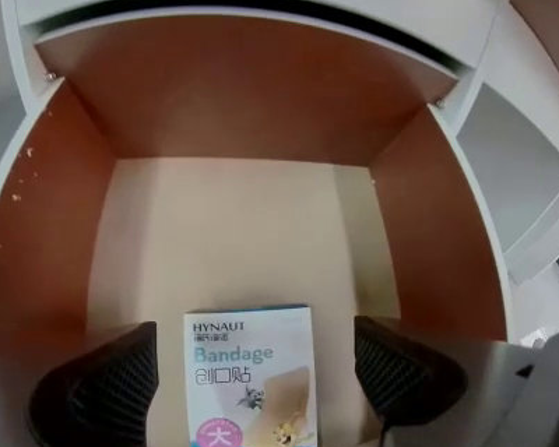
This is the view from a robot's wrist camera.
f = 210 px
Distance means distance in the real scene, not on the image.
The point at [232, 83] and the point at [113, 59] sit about 85 mm from each other.
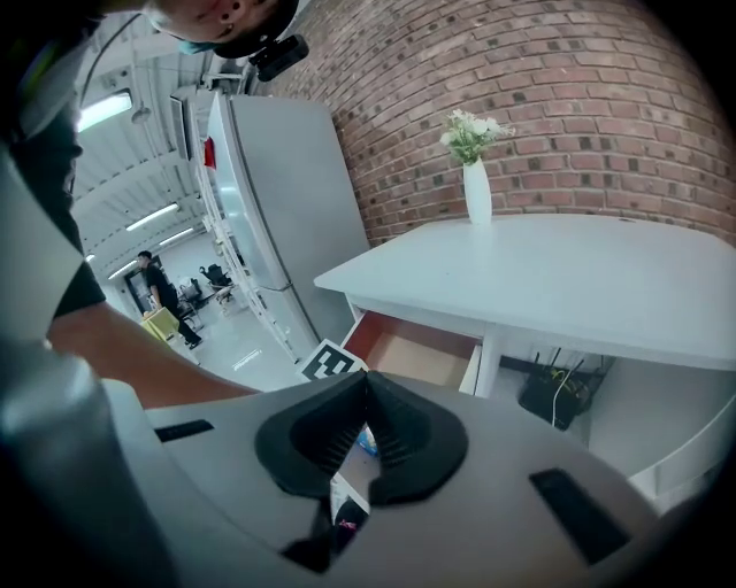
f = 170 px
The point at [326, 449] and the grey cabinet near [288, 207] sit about 748 mm from each other.
